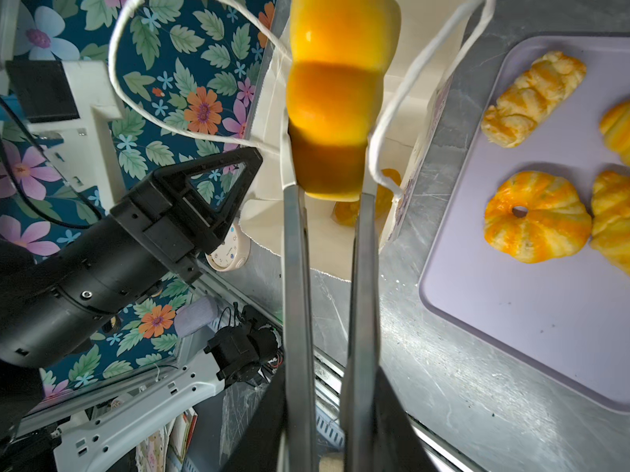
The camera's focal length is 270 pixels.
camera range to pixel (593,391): 306 millimetres.
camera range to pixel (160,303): 714 millimetres.
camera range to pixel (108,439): 360 millimetres.
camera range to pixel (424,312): 417 millimetres.
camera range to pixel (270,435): 67 millimetres.
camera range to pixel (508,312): 353 millimetres.
